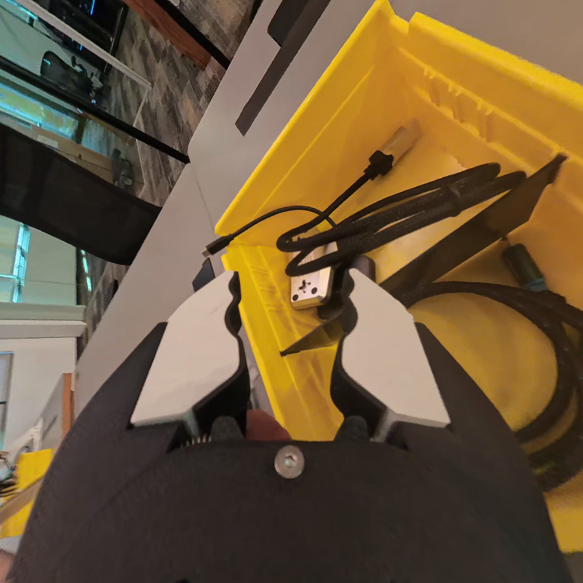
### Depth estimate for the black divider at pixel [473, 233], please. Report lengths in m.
around 0.144 m

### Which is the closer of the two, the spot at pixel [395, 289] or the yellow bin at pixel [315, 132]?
the spot at pixel [395, 289]

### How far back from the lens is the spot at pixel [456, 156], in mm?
around 200 mm

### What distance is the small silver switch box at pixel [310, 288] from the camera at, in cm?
around 23.5 cm

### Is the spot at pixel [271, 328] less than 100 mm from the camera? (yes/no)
no

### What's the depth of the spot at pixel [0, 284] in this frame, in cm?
around 392.2 cm

